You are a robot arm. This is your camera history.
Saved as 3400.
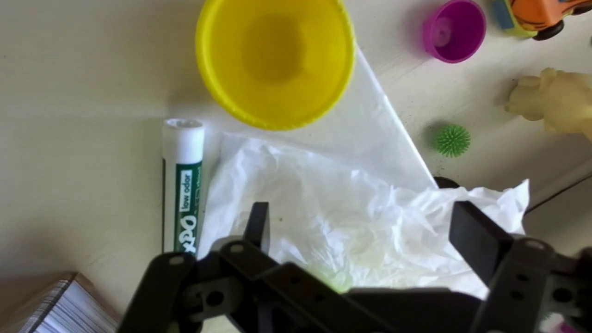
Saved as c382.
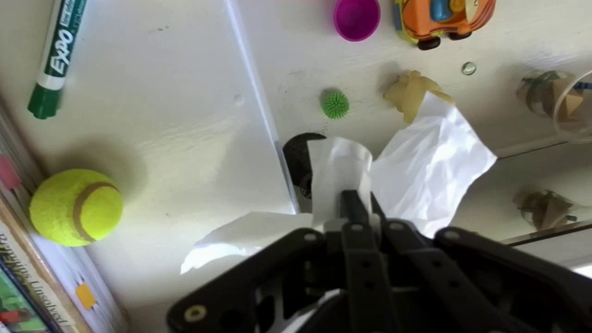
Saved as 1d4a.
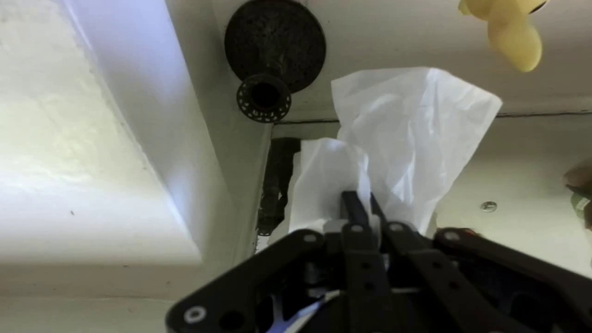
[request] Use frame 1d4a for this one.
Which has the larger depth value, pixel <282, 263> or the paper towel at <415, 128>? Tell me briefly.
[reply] The paper towel at <415, 128> is deeper.
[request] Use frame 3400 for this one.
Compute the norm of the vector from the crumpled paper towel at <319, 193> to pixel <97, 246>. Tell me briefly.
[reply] 12.5 centimetres
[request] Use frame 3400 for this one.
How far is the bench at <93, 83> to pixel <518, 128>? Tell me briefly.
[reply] Close to 45.3 centimetres.
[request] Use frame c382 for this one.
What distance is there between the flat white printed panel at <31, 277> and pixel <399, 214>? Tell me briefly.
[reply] Around 30.3 centimetres.
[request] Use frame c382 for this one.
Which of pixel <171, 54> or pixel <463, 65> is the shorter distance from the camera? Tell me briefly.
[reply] Pretty sure it's pixel <171, 54>.
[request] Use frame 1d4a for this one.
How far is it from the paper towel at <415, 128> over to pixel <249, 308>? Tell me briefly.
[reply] My estimate is 11.6 centimetres.
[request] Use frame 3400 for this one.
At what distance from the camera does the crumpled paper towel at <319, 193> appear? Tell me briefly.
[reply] 18.5 centimetres from the camera.
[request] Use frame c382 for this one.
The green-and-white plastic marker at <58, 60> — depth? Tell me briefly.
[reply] I'd say 24.9 centimetres.
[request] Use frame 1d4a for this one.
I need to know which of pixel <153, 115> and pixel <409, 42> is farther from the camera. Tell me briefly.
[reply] The more distant is pixel <409, 42>.
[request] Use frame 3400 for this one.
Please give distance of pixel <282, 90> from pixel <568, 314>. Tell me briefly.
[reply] Around 13.5 centimetres, point to point.
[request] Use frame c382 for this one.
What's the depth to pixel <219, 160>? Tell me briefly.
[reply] It's 30.8 centimetres away.
